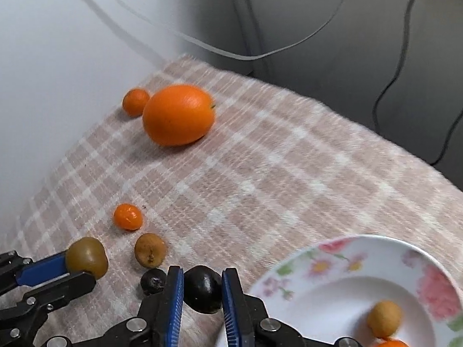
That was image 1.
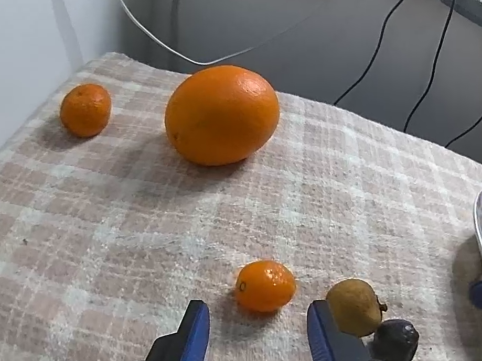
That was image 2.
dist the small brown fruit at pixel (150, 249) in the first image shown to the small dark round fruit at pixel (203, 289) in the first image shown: 9.9 cm.
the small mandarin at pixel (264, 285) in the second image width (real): 2.8 cm.
